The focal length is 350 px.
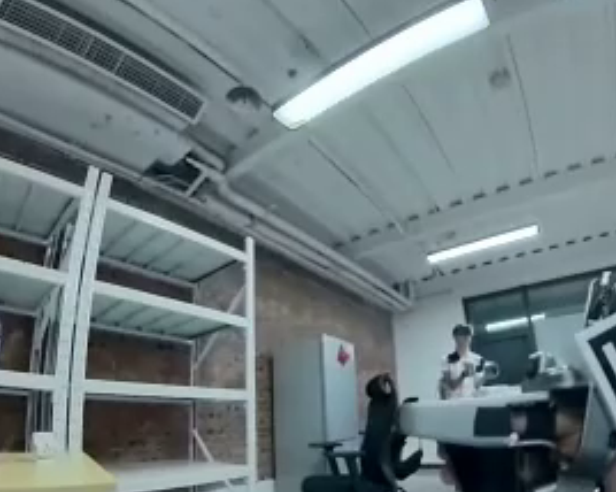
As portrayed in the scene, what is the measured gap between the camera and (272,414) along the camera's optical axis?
8.580ft

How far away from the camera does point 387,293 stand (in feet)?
14.82

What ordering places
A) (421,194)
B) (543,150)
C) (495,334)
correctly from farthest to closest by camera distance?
(495,334)
(421,194)
(543,150)

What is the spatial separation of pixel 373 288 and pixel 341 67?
3.12 m

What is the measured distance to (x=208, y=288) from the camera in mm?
2629

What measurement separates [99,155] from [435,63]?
2188 mm

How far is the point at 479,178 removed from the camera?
3107 millimetres

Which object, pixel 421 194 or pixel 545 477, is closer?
pixel 545 477

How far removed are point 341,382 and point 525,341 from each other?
10.483 ft

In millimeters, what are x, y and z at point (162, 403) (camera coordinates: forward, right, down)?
(1928, -937, 966)

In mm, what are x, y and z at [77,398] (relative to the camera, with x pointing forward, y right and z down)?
(1059, -878, 533)

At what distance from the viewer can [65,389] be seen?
1.04 meters

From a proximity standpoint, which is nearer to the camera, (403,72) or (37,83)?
(37,83)

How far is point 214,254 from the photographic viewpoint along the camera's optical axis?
2047 mm

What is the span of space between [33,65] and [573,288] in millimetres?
5778

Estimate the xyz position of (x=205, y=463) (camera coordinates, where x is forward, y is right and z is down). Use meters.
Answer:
(1.657, -0.588, 1.214)

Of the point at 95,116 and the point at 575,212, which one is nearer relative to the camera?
the point at 95,116

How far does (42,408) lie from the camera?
1321 mm

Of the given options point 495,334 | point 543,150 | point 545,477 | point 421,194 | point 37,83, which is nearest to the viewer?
point 545,477

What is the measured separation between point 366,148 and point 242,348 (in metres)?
1.87

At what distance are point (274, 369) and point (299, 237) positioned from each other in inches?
47.06

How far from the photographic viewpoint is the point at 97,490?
1.803 ft

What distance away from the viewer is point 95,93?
173.8cm
